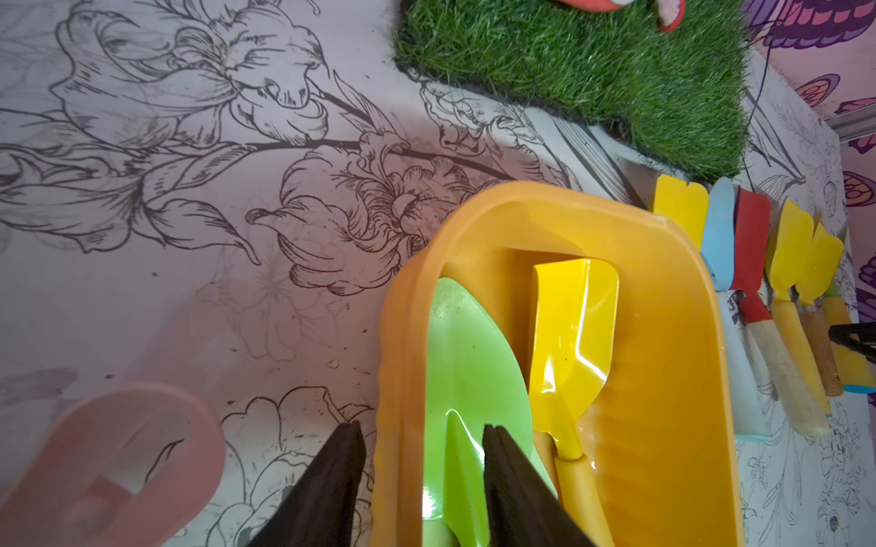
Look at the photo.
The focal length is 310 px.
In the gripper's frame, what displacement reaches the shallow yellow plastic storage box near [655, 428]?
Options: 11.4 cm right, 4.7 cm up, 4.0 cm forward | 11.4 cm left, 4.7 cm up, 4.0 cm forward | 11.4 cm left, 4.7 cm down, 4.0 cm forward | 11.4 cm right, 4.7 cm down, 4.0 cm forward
11.4 cm right, 4.7 cm down, 4.0 cm forward
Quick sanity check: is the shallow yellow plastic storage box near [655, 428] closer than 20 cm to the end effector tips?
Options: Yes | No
Yes
